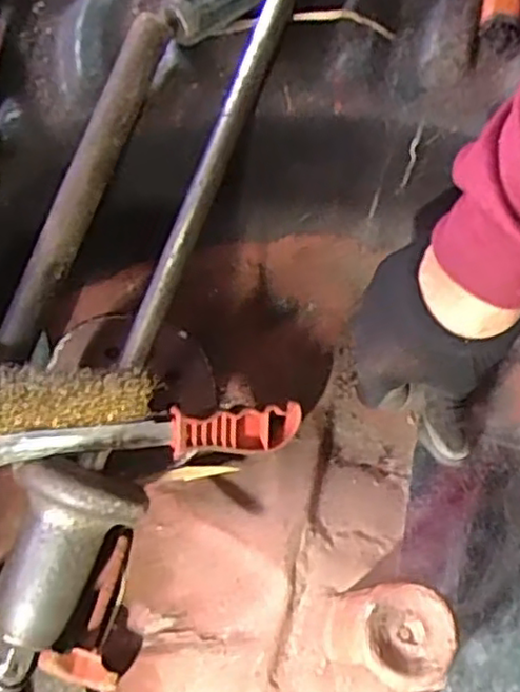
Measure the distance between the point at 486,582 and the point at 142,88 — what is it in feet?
1.175

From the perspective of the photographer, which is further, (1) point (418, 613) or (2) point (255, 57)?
(2) point (255, 57)

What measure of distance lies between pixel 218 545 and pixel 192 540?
0.061 feet

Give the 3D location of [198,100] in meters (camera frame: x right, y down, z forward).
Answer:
(-0.038, -0.148, 0.457)

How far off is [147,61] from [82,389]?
0.193 meters

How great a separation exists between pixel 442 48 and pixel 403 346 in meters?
0.190

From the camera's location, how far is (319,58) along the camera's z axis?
1.543ft

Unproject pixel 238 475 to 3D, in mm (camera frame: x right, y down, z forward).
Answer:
(-14, 86, 472)

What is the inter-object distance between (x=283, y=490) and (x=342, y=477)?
0.144 feet

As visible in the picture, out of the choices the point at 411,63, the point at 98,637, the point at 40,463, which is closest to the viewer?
the point at 40,463

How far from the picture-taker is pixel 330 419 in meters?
0.509

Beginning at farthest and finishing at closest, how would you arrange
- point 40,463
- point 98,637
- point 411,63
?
point 411,63 > point 98,637 > point 40,463

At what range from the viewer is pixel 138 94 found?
43.1 cm

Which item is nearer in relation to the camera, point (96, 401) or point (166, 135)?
point (96, 401)

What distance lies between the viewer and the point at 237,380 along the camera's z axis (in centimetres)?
51.5

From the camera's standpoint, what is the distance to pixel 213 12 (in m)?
0.447

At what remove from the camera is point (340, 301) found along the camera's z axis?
1.835 ft

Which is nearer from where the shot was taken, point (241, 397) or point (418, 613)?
point (418, 613)

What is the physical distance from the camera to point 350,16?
47.2cm

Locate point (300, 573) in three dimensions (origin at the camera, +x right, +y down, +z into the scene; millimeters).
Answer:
(24, 138, 429)

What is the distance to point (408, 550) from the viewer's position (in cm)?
44.5

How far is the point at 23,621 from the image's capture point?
15.10 inches

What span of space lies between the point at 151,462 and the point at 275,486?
0.082 meters
